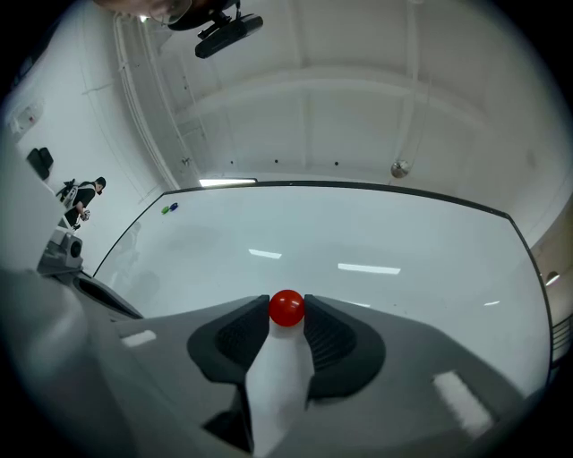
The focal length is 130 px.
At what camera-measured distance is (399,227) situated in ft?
0.476

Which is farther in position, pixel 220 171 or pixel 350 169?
pixel 220 171

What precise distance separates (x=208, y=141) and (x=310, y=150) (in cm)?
213.9

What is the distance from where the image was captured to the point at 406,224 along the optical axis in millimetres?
145

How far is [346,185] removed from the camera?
0.229 metres

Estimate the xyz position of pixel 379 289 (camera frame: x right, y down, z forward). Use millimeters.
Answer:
(87, 58, 106)

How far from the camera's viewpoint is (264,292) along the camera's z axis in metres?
0.127

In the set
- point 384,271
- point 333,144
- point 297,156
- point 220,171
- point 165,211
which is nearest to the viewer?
point 384,271

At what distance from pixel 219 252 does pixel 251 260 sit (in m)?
0.054

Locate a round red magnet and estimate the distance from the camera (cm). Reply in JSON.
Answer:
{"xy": [286, 308], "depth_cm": 10.0}

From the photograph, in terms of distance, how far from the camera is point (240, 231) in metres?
0.198

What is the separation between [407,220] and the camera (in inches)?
5.86

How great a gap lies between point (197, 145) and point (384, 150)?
3.656m

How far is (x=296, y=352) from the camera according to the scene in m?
0.085

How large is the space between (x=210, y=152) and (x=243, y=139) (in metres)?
0.961

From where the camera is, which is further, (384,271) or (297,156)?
(297,156)

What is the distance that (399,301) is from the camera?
0.093m

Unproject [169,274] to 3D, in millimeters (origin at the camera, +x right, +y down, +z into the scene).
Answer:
(-181, 72, 165)
